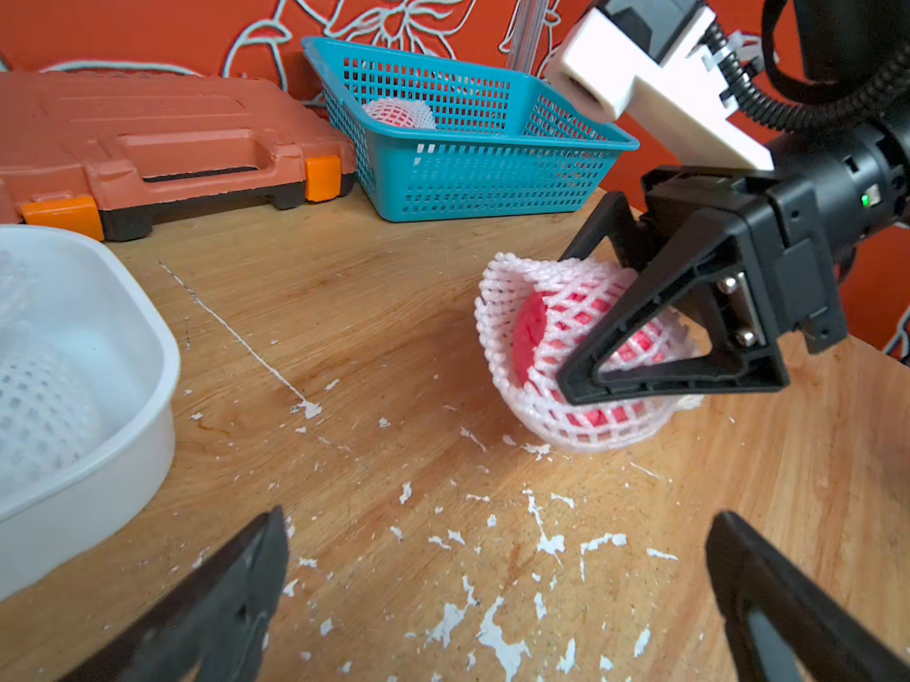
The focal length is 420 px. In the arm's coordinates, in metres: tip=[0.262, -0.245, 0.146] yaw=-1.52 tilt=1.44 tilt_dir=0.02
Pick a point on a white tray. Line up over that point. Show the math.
White tray: pixel (69, 508)
Going straight down, the gripper lands: below the image
Gap right in the image ≈ -0.138 m
Gap up in the image ≈ 0.033 m
Image right, in the arm's axes = (cos(yaw), sin(yaw)) = (cos(-1.52), sin(-1.52)) = (0.051, -0.999)
Image up, in the arm's axes = (-sin(yaw), cos(yaw)) = (0.999, 0.051)
Move = gap right * image right + gap up * image up = -0.138 * (0.051, -0.999) + 0.033 * (0.999, 0.051) = (0.026, 0.140) m
Target = tip + move = (0.262, -0.245) + (0.026, 0.140) = (0.288, -0.105) m
Length of the move = sqrt(0.026^2 + 0.140^2) = 0.142 m
Lined up before moving (within 0.02 m)? 0.142 >= 0.02, so no
